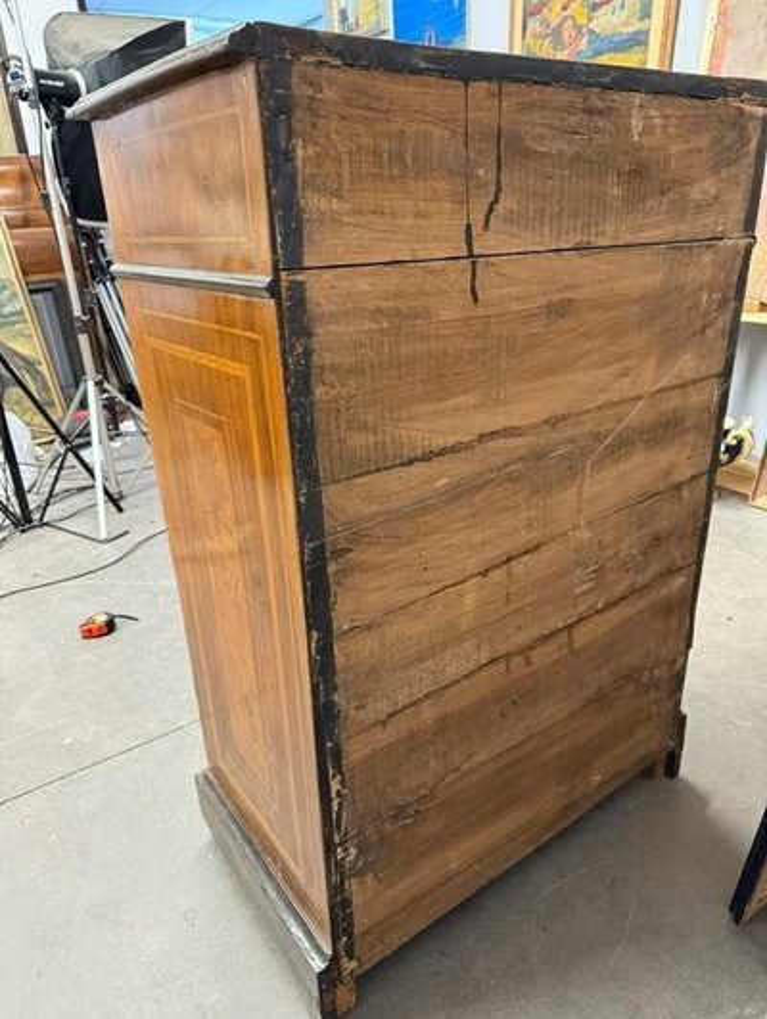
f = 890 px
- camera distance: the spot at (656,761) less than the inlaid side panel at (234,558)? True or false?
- false
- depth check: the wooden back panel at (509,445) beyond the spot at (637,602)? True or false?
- false
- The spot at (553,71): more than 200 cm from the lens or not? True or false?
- false
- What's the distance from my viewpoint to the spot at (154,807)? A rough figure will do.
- In this image, the depth of the spot at (154,807) is roughly 197 cm.
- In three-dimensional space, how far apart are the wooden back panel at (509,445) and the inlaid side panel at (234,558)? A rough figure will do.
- The actual distance between the wooden back panel at (509,445) and the inlaid side panel at (234,558) is close to 45 cm.
